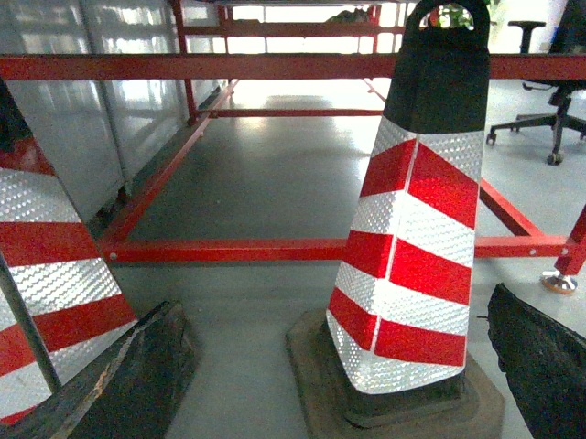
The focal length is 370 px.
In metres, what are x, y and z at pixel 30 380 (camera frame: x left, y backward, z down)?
(0.345, -0.470, 0.196)

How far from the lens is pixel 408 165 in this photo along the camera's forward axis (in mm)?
456

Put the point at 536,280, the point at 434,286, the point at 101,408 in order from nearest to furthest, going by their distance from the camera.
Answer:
the point at 101,408, the point at 434,286, the point at 536,280

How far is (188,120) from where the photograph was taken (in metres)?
2.100

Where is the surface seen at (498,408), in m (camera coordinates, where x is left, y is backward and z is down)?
(-0.349, -0.652, 0.321)

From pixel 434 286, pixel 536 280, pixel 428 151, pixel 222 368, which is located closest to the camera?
pixel 428 151

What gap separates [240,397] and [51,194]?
0.475 metres

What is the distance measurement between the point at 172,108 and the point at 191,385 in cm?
149.4

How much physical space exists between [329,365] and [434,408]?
200 mm

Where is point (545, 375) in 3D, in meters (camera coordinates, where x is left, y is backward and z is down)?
(-0.053, -0.079, 0.032)

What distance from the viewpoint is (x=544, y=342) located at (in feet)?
0.263

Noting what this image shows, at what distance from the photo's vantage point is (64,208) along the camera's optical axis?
510mm

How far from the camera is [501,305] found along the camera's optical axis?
9.6 centimetres

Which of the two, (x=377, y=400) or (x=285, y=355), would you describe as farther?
(x=285, y=355)

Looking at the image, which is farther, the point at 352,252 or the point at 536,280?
the point at 536,280

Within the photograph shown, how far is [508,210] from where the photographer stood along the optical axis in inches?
41.39

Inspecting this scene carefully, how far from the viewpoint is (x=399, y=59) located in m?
0.469

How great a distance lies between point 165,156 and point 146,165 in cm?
16.0

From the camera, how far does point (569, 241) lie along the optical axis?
0.908 meters

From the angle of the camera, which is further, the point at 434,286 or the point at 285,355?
the point at 285,355

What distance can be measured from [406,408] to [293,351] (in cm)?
24.4

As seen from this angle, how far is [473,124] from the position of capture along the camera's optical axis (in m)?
0.448

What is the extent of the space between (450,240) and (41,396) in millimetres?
578
